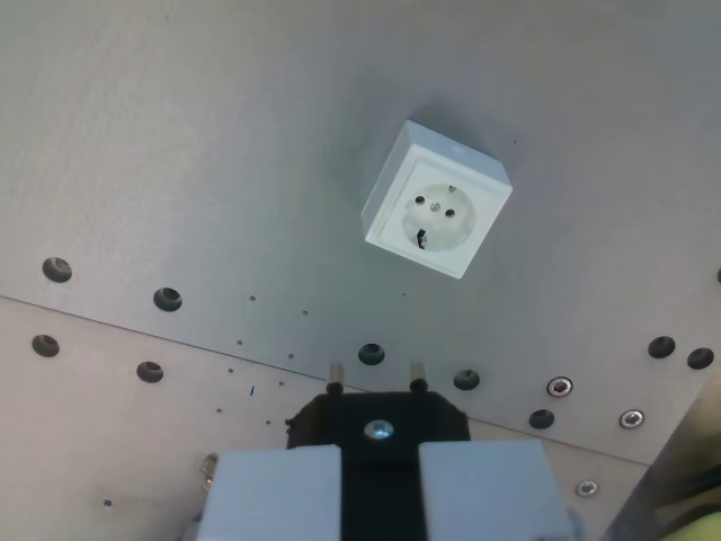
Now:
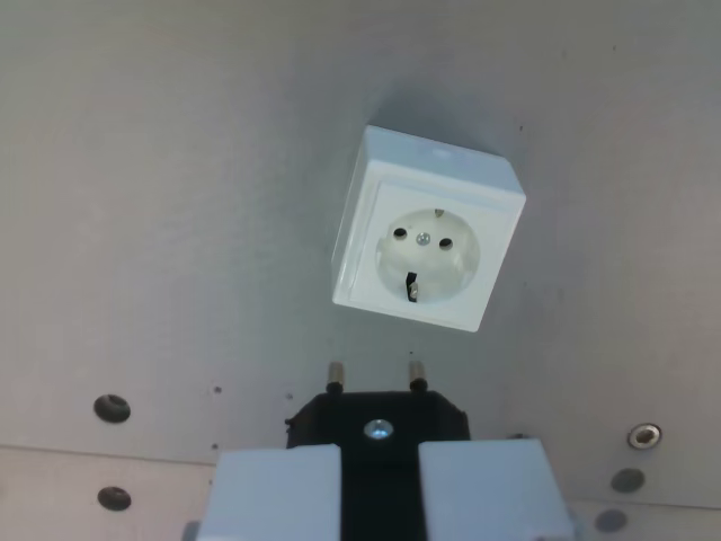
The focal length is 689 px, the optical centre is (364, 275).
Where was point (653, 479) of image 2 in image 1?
[561, 421]
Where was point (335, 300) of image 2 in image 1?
[366, 238]
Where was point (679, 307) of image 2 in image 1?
[601, 292]
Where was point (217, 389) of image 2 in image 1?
[252, 298]
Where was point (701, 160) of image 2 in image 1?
[633, 188]
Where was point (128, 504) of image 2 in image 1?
[160, 378]
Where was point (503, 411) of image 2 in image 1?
[461, 351]
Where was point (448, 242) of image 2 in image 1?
[452, 212]
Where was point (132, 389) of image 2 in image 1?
[187, 286]
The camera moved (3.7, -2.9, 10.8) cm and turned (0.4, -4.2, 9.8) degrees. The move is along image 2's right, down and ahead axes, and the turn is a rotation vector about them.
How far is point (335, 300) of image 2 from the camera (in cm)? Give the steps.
Same point in image 1: (366, 238)
Lens distortion: small
Without the rotation = (366, 238) rotated by (-0.4, 4.2, -9.8) degrees = (410, 239)
Shift in x = 410 - 335 = 75 px
Pixels from centre = 410 - 364 = 46 px
Depth = (focal length * move right - pixels from centre * move ahead) / shift = (689 * 3.7 - 46 * 10.8) / 75 = (2549.3 - 496.8) / 75 = 2052.5 / 75 = 27.4 cm
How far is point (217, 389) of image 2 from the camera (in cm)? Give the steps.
Same point in image 1: (252, 298)
Lens distortion: small
Without the rotation = (252, 298) rotated by (-0.4, 4.2, -9.8) degrees = (309, 317)
Shift in x = 309 - 217 = 92 px
Pixels from centre = 309 - 364 = -55 px
Depth = (focal length * move right - pixels from centre * move ahead) / shift = (689 * 3.7 - (-55) * 10.8) / 92 = (2549.3 - (-594)) / 92 = 3143.3 / 92 = 34.2 cm
